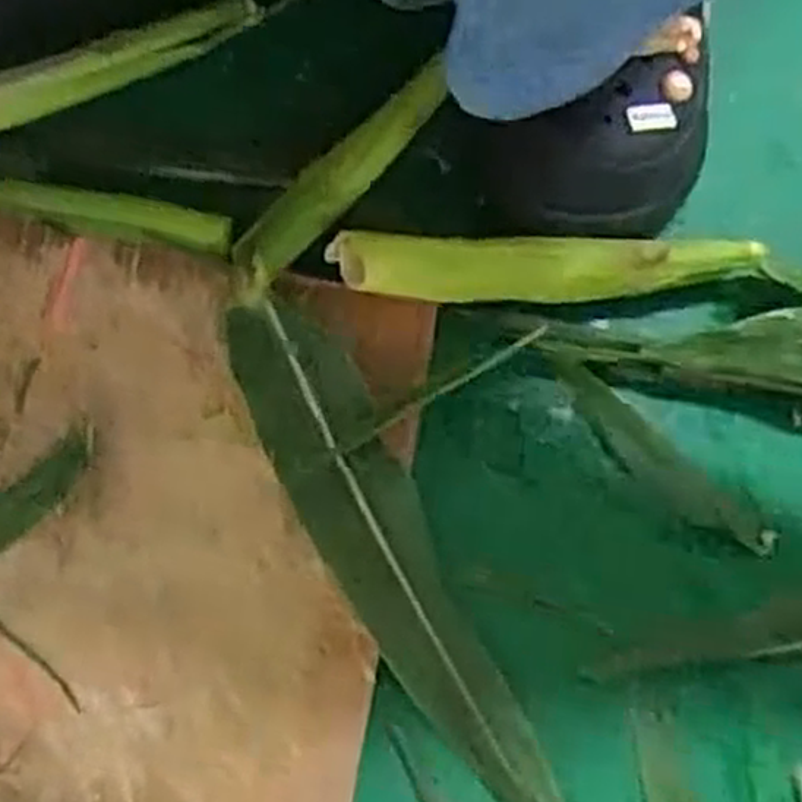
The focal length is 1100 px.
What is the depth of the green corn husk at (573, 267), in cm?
52.5
